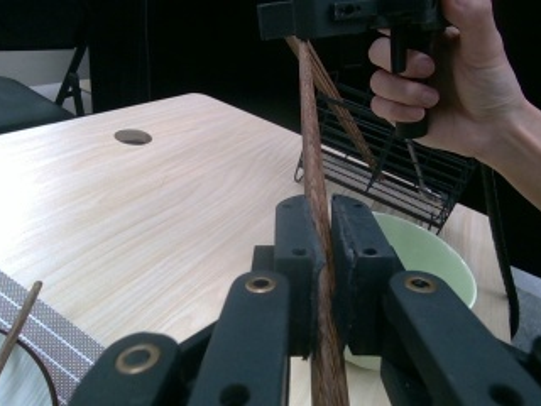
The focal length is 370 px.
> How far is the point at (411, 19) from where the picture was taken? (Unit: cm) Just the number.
19.9
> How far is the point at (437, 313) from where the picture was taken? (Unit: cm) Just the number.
6.2
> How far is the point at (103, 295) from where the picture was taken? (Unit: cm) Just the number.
29.1
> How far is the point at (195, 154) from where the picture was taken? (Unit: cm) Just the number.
51.9
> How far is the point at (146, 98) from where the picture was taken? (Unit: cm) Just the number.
162.2
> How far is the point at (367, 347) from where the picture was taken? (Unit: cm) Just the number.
8.0
